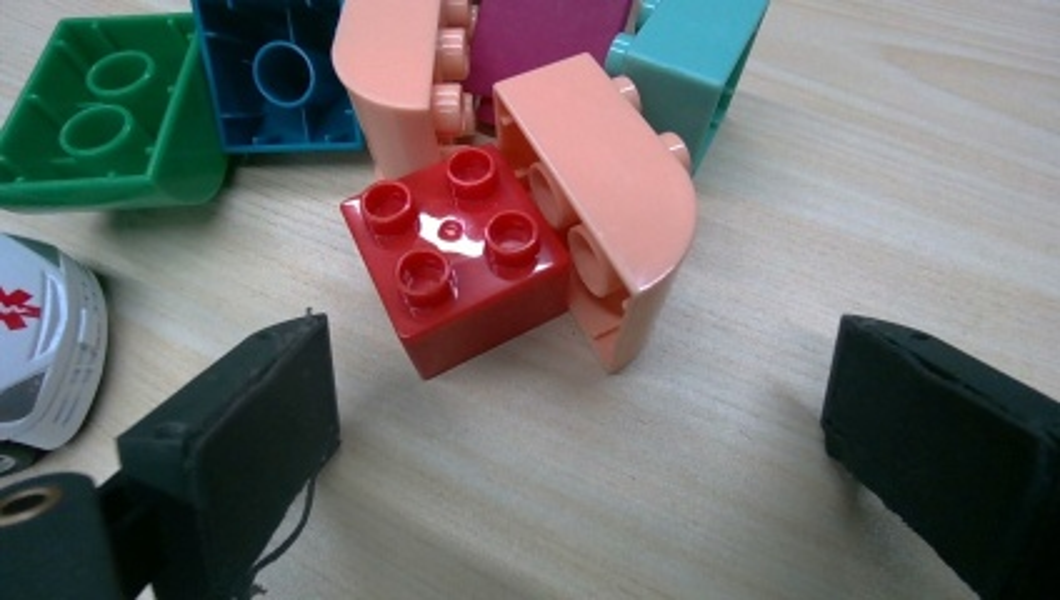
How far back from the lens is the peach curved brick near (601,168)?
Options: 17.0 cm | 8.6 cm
8.6 cm
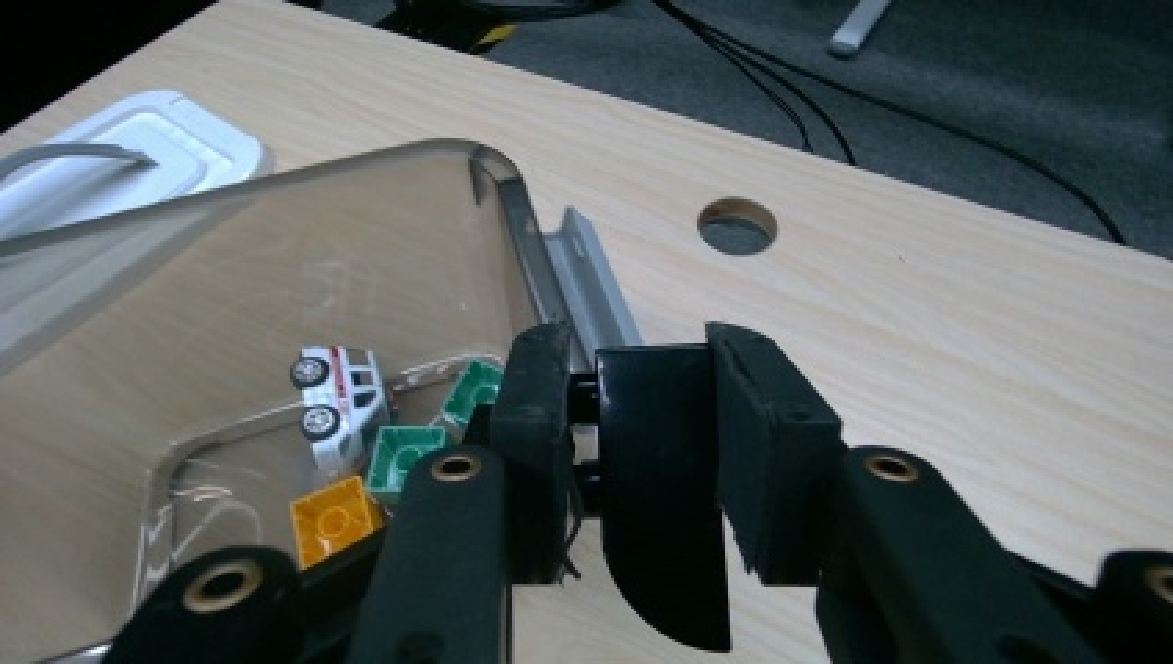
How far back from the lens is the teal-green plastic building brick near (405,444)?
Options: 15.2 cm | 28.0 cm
28.0 cm
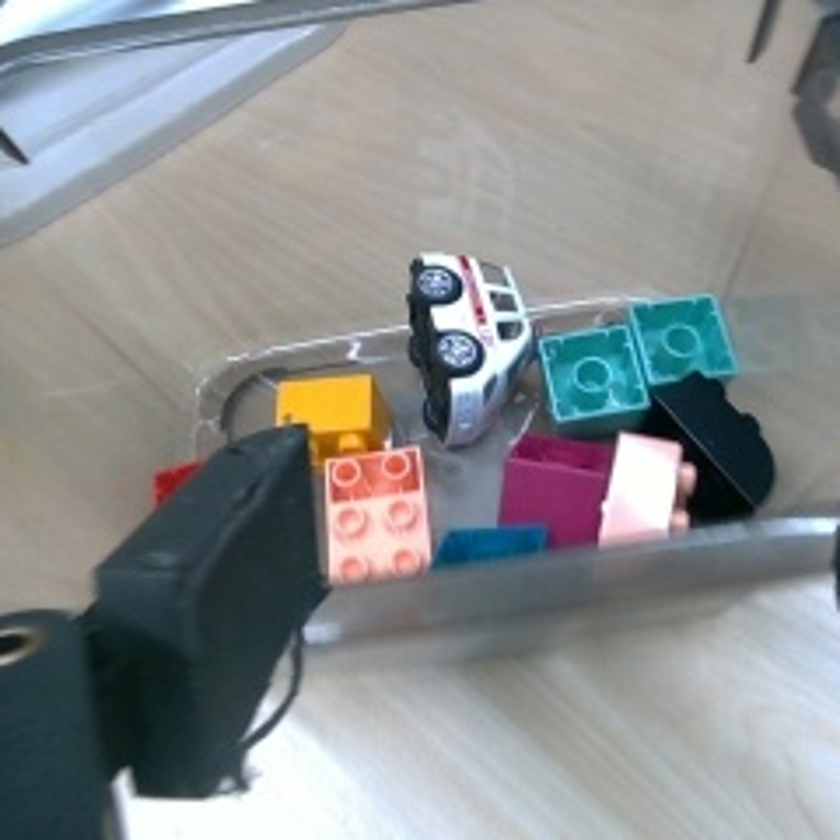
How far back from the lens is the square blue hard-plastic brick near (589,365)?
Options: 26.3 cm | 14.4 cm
26.3 cm
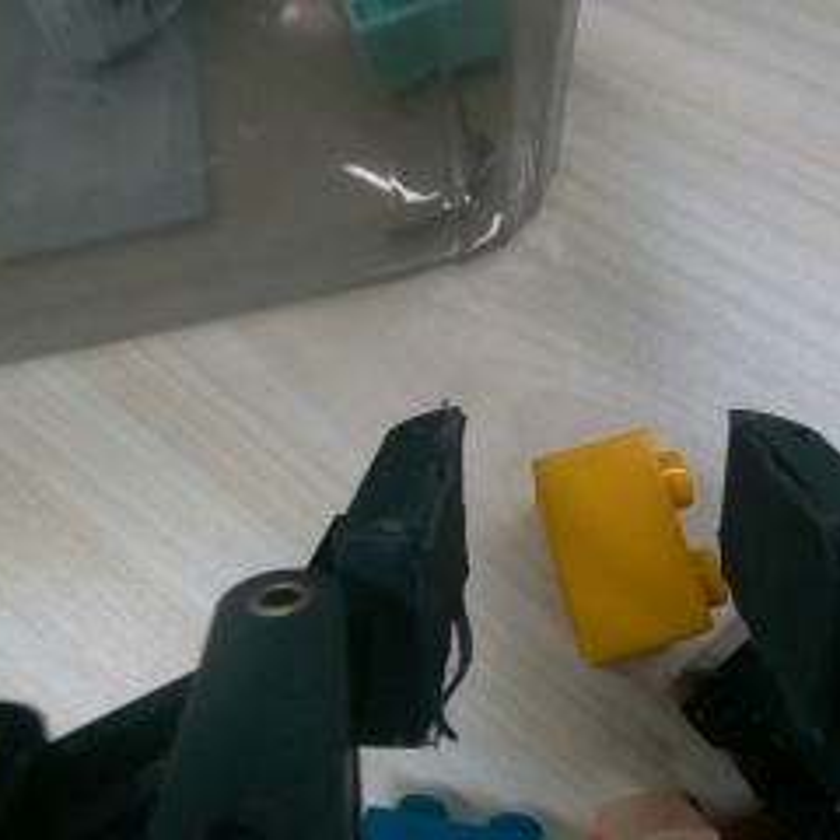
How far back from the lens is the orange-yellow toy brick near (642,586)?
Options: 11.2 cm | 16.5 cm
11.2 cm
